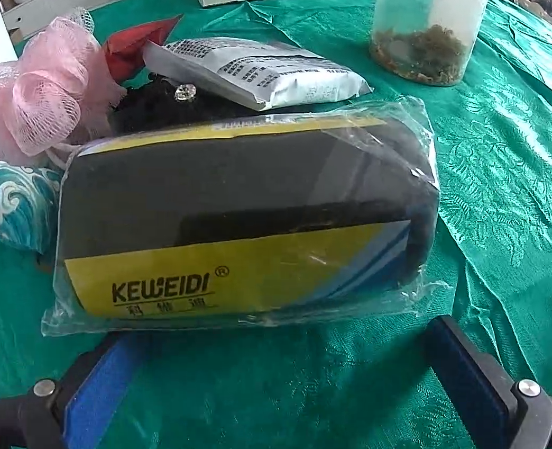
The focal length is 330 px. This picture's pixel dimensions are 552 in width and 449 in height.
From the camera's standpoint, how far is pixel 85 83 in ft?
0.436

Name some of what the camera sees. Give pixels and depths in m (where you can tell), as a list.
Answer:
- pink mesh puff (37,98)
- counter (518,188): 0.150 m
- bagged sponge pack (238,225): 0.077 m

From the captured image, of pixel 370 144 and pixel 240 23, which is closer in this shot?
pixel 370 144

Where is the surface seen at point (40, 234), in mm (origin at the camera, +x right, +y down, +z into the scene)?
(-102, 4, 115)

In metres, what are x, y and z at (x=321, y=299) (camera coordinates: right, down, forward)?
(0.013, 0.021, 0.089)

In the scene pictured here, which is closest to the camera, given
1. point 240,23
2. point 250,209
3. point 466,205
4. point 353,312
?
point 250,209

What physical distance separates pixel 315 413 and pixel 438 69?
0.230 metres

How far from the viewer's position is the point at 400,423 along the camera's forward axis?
9.1cm

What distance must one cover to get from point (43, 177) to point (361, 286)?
0.477ft

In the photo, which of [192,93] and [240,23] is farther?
[240,23]

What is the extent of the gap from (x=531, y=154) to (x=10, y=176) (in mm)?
299

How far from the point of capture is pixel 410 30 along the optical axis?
18.3cm

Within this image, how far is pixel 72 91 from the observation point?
0.129 metres

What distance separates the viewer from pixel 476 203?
5.66 inches

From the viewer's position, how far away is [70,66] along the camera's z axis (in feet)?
0.407

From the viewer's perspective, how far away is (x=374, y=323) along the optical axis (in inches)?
4.43

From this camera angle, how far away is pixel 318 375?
10.3 centimetres

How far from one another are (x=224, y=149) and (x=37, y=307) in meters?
0.115
